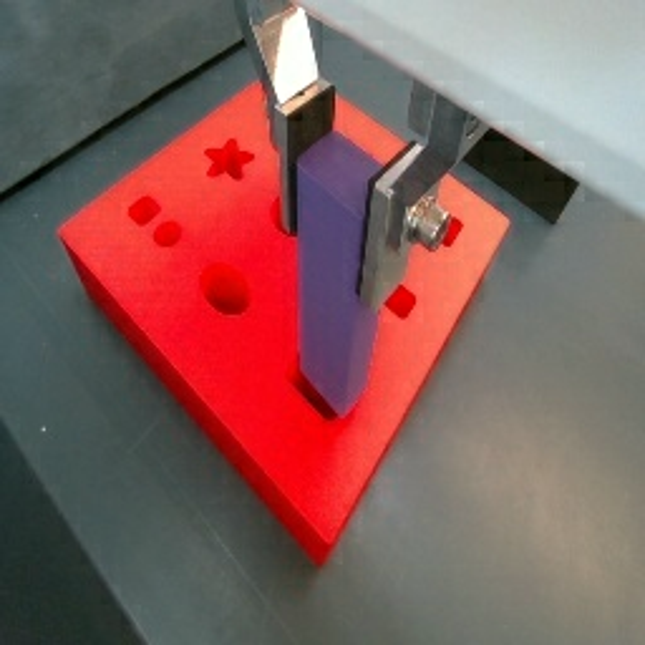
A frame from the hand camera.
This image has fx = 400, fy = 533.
What's the distance to point (525, 553) from the camera position? (Unit: centimetres) Answer: 24.2
What depth would a depth sensor at the camera report for point (69, 359)? (Unit: centimetres) Answer: 27.2
closer to camera: point (69, 134) or point (487, 79)? Answer: point (487, 79)
How far from the camera would you say point (444, 422) is? (Unit: centimetres) Answer: 27.6
please estimate depth for point (449, 353)
(Unit: centimetres) Answer: 30.0
Q: distance between point (69, 359) and point (487, 79)? (Unit: centimetres) Answer: 29.1
Please report the distance between the lens and point (228, 308). (Unit: centimetres) Answer: 28.0
